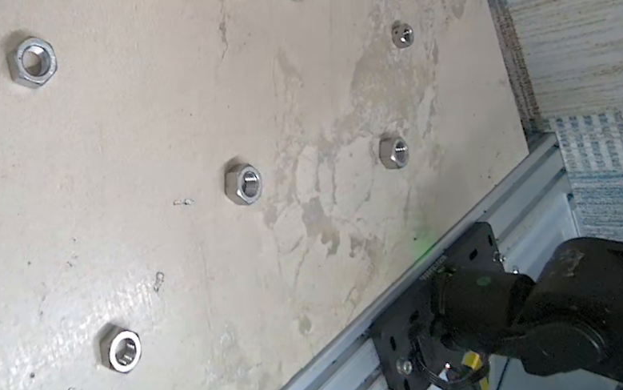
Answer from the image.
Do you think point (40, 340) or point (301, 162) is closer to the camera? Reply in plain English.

Point (40, 340) is closer to the camera.

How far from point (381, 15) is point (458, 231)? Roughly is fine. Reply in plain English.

That's roughly 0.21 metres.

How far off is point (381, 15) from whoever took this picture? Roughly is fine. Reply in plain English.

Point (381, 15) sits about 0.51 metres away.

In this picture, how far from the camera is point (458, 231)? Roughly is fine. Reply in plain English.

0.59 metres.

